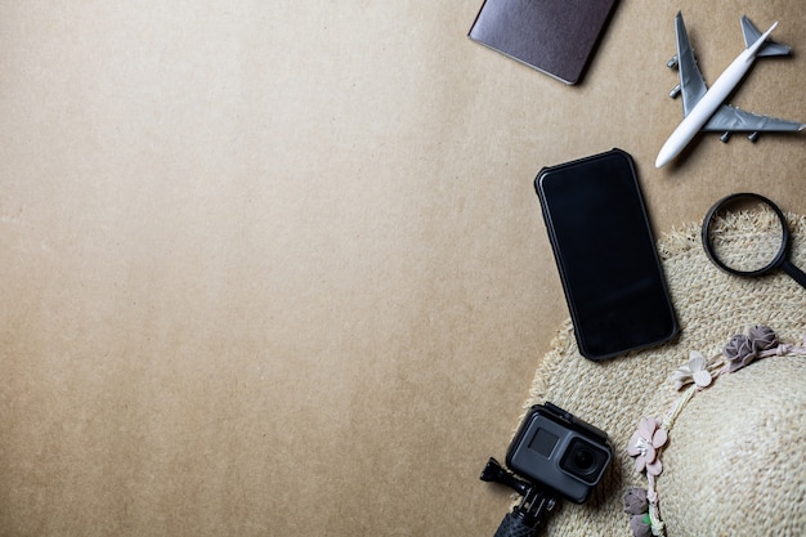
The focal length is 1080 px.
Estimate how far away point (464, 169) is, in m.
0.843
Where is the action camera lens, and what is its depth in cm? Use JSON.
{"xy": [585, 461], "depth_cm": 77.5}
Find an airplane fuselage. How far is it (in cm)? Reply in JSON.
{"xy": [710, 102], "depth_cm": 80.3}
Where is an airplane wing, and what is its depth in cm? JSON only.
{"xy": [688, 70], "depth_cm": 81.0}
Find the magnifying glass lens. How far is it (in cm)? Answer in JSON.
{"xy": [746, 236], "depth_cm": 80.2}
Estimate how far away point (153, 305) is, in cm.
86.0
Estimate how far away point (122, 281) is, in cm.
86.2
